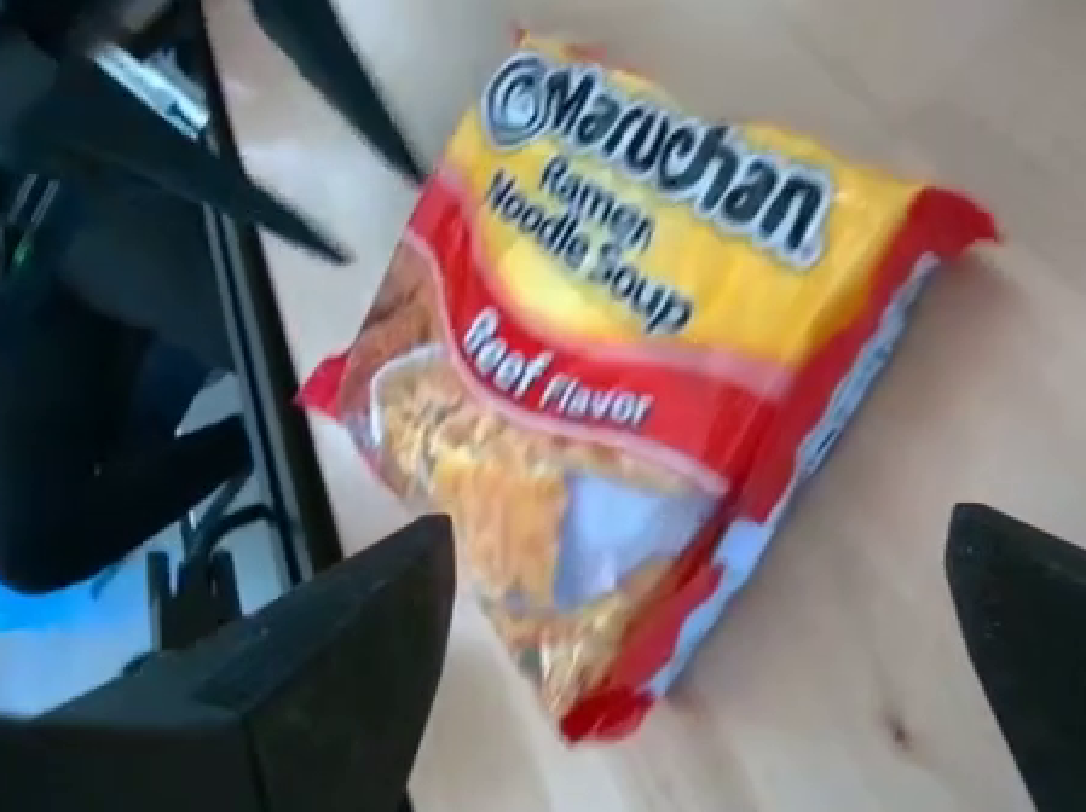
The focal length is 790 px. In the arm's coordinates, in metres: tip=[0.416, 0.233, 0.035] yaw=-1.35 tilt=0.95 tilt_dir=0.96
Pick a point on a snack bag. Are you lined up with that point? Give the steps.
Snack bag: at (596, 383)
Spot straight below the gripper: (831, 570)
Error right in the picture ≈ -0.027 m
Error up in the picture ≈ 0.033 m
Picture right, in the arm's axes = (cos(yaw), sin(yaw)) = (cos(-1.35), sin(-1.35)) = (0.219, -0.976)
Picture up, in the arm's axes = (-sin(yaw), cos(yaw)) = (0.976, 0.219)
Move = error right × picture right + error up × picture up = -0.027 × (0.219, -0.976) + 0.033 × (0.976, 0.219) = (0.026, 0.034) m
New position = tip + move = (0.416, 0.233) + (0.026, 0.034) = (0.442, 0.267) m
Distance to move = √(0.026² + 0.034²) = 0.043 m
Lined up (within 0.02 m)? 0.043 ≥ 0.02, so no
